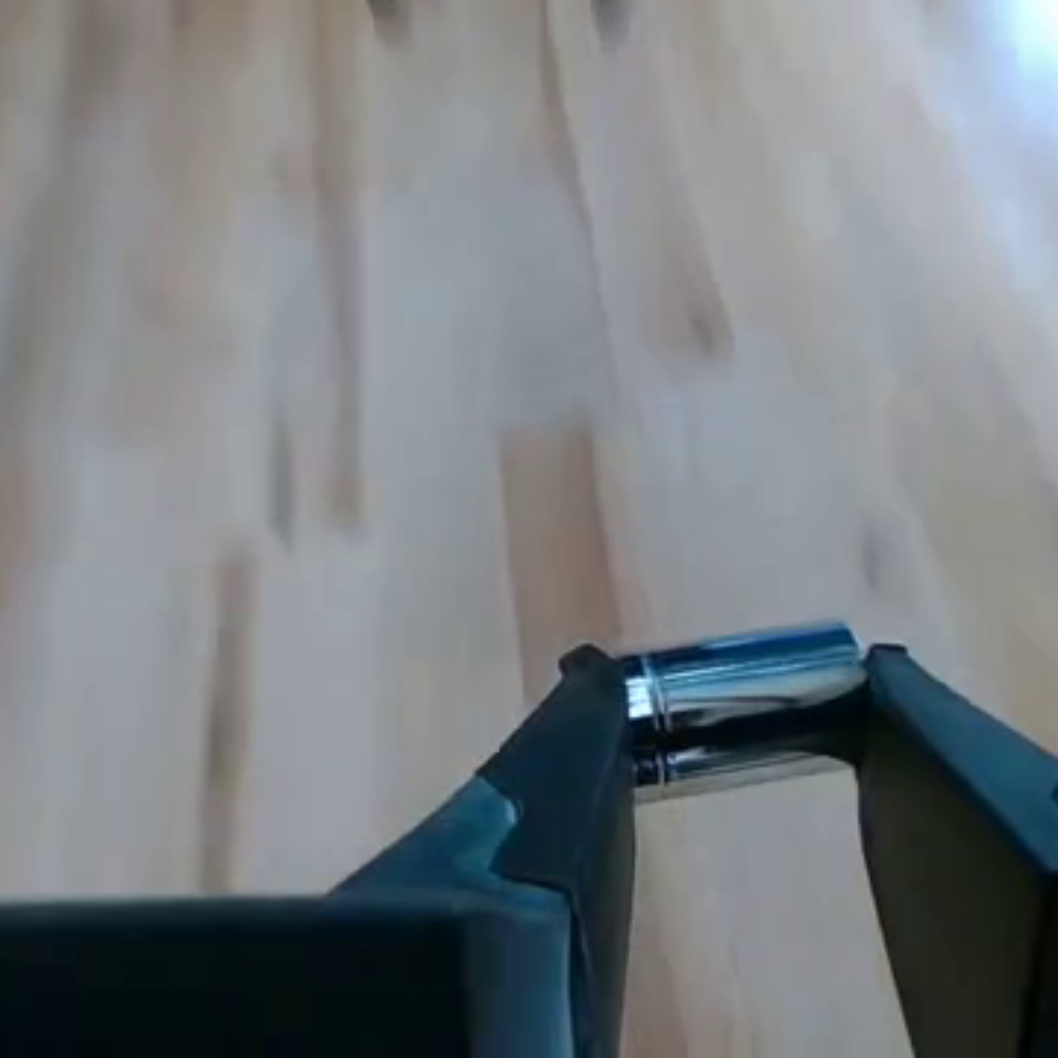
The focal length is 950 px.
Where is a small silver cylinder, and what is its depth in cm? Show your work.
Pixel: (736, 724)
Edge pixels: (733, 639), (758, 781)
Apparent span = sqrt((758 - 733)**2 + (781 - 639)**2) = 144 px
Actual span ~ 1.5 cm
Depth = focal length * actual span / apparent span = 950 * 1.5 / 144 = 9.9 cm
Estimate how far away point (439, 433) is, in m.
0.32
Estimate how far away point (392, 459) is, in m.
0.31
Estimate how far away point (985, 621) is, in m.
0.29
